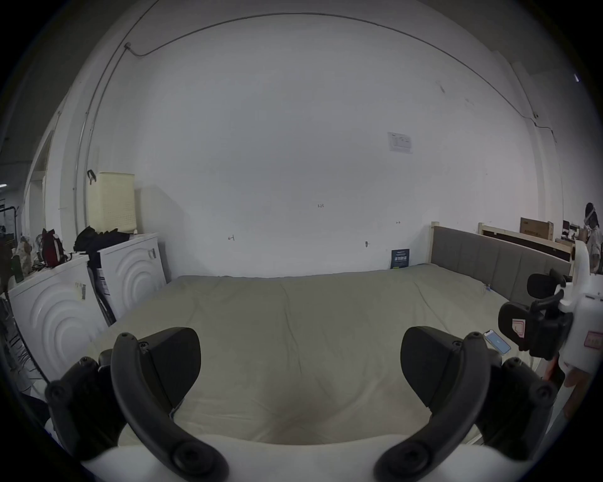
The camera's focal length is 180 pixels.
the spot at pixel (x=182, y=226) camera distance: 1173 mm.
the spot at pixel (x=214, y=319) observed depth: 662 mm.
the spot at pixel (x=272, y=223) depth (from camera): 1199 mm.
depth reading for the spot at pixel (x=336, y=249): 1250 mm.
depth order the spot at pixel (x=419, y=151) vs the spot at pixel (x=367, y=298) - farther: The spot at pixel (x=419, y=151).
the spot at pixel (x=435, y=249) z distance from camera: 1139 mm.
est. distance the spot at pixel (x=367, y=298) to the spot at pixel (x=435, y=249): 807 mm.
